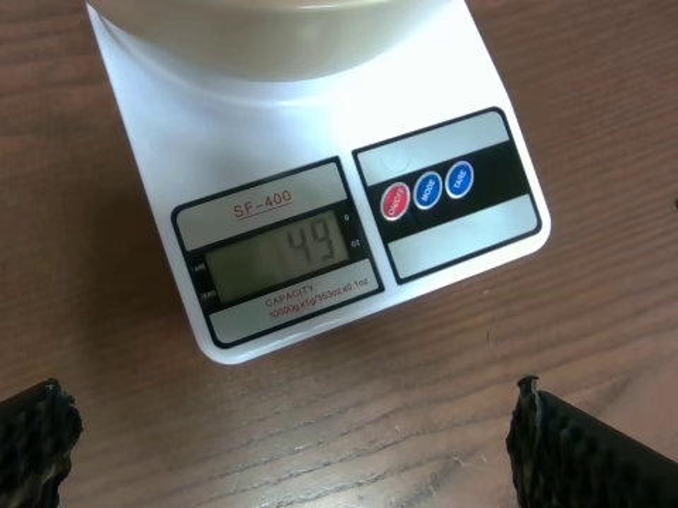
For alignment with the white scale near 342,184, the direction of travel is right.
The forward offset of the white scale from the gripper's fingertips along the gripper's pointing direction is ninety-eight millimetres.
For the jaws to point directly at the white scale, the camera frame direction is up.
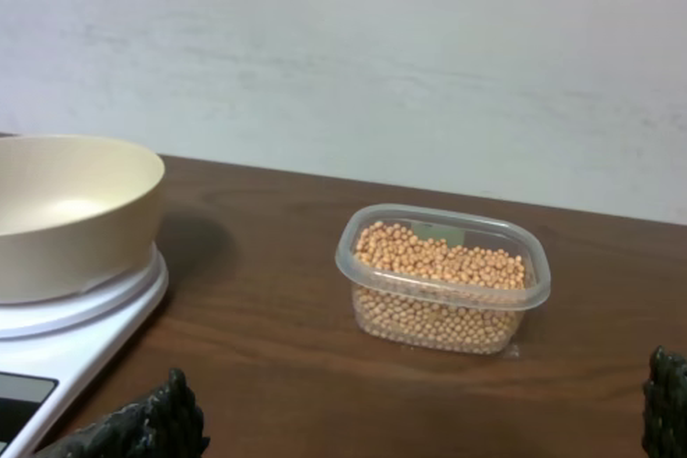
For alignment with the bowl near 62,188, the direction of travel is left.
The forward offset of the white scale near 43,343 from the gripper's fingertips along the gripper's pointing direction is one hundred fifty-eight millimetres.
